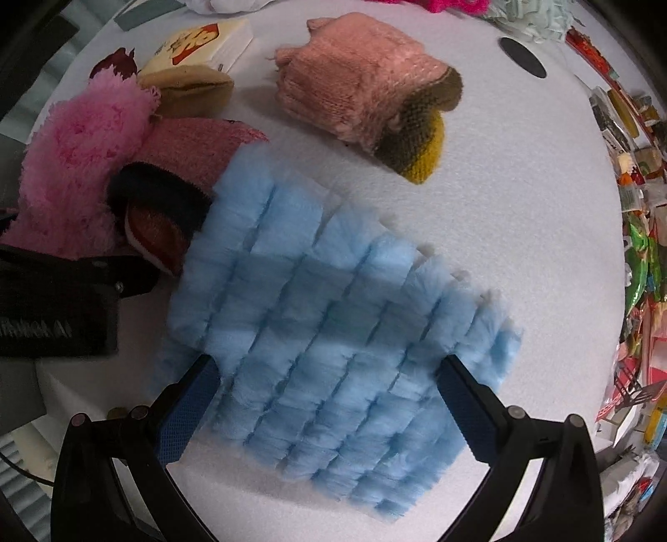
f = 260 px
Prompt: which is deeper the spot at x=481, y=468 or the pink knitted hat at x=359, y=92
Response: the spot at x=481, y=468

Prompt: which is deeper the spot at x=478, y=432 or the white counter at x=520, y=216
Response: the white counter at x=520, y=216

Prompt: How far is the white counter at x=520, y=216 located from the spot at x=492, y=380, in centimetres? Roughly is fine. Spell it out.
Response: eight centimetres

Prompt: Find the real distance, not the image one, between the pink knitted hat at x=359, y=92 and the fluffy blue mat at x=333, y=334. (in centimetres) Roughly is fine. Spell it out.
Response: nine centimetres

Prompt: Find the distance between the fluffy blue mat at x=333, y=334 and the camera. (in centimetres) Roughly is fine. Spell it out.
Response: nine centimetres

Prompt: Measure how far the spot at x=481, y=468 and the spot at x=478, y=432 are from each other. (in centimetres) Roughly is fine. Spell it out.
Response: seven centimetres

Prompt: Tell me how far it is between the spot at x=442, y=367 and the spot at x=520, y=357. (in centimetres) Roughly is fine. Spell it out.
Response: five centimetres

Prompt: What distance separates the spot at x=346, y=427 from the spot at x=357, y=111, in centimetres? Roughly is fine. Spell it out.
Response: twelve centimetres

